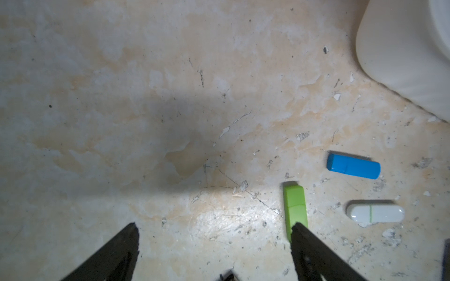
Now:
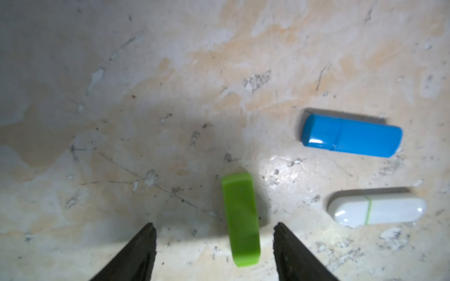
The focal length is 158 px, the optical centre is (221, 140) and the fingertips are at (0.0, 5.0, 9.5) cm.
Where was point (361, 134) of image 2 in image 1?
[359, 165]
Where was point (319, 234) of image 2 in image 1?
[342, 230]
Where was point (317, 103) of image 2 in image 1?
[333, 148]
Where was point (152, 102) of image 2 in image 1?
[250, 143]
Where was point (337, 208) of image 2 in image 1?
[351, 210]
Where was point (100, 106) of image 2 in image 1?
[224, 144]
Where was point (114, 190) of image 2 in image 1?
[222, 192]
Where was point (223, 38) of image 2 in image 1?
[286, 116]
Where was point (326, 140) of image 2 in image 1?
[340, 168]
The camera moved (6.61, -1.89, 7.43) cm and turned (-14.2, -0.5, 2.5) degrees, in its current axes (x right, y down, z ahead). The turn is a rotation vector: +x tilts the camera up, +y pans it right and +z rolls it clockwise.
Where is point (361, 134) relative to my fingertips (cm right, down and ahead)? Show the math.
Same point in image 1: (359, 165)
Lens distortion: small, but non-square pixels can throw off triangulation
Estimated depth: about 8.2 cm
Right of the camera = (x - centre x) * depth / focal length = (361 - 221) * 8.2 / 158 = 7.3 cm
Down from the camera = (y - centre y) * depth / focal length = (134 - 140) * 8.2 / 158 = -0.3 cm
From the fingertips = (right, down, depth) - fingertips = (7.3, -0.3, 8.2) - (0.0, 5.0, 9.5) = (7.3, -5.3, -1.3) cm
Is that point where the fingertips would close? no
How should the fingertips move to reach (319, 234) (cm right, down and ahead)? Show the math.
Same point in image 1: (342, 230)
Lens distortion: small
With the camera's turn undone = (342, 230) rotated by (14.2, 0.5, -2.5) degrees = (335, 179)
Parallax in y = 179 - 234 = -55 px
Pixels from centre = 179 - 140 = 39 px
Depth = (focal length * move down - pixels from centre * move ahead) / parallax = (158 * (-1.89) - 39 * 7.43) / (-55) = (-298.62 - 289.77) / (-55) = -588.39 / (-55) = 10.7 cm
Right of the camera: about 6.7 cm
Down from the camera: about 6.0 cm
From the fingertips = (right, down, depth) - fingertips = (6.7, 6.0, 10.7) - (0.0, 5.0, 9.5) = (6.7, 1.0, 1.2) cm
Is that point where the fingertips would close? no
